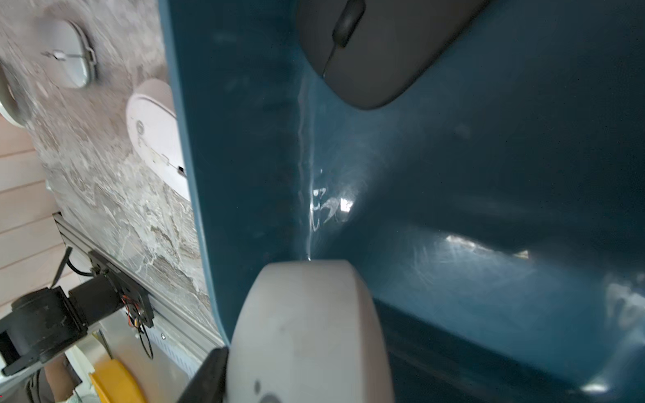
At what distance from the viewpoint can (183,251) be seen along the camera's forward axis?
27.1 cm

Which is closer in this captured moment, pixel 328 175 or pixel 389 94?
pixel 389 94

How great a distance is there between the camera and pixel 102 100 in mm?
251

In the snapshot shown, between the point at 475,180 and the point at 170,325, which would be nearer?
the point at 475,180

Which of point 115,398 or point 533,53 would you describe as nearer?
point 533,53

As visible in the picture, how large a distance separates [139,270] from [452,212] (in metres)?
0.40

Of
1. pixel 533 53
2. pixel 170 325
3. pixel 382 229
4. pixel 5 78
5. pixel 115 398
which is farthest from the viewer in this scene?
pixel 115 398

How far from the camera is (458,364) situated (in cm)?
14.9

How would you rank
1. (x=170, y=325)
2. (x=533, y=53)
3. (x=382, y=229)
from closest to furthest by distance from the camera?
(x=533, y=53)
(x=382, y=229)
(x=170, y=325)

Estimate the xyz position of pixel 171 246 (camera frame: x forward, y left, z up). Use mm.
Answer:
(283, 168, -46)

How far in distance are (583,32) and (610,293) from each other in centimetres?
7.9

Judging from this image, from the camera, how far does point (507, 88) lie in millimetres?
100

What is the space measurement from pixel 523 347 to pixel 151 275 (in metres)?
0.38

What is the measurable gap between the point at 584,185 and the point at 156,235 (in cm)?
33.7

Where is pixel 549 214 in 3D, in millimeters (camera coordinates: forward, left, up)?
(108, -78, -4)

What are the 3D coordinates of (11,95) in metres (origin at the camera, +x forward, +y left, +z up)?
(0.410, 0.541, 0.173)

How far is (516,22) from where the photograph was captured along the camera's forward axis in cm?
9.3

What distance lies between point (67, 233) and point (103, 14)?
544 millimetres

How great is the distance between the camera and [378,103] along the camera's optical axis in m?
0.10

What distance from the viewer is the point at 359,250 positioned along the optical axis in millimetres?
154

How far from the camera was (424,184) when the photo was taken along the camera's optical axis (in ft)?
0.41

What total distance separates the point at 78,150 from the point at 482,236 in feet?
1.48

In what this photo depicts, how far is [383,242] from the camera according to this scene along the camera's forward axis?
0.14 meters
